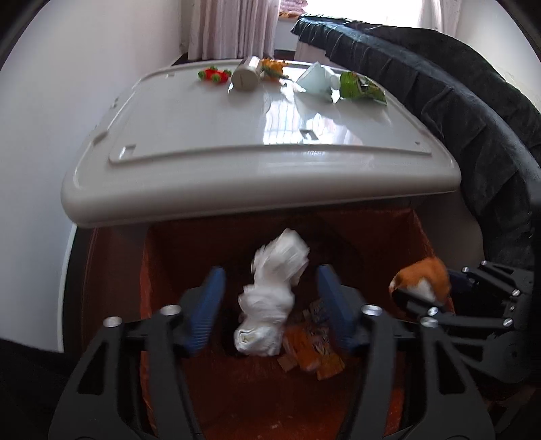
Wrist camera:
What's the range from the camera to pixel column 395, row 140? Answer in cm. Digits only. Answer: 27.8
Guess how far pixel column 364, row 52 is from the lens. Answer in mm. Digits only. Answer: 469
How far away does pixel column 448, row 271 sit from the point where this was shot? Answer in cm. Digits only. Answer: 12.9
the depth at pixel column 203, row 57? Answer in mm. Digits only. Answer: 1420
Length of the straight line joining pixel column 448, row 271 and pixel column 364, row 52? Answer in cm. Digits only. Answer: 70.6
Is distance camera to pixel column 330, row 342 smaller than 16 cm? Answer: Nope.
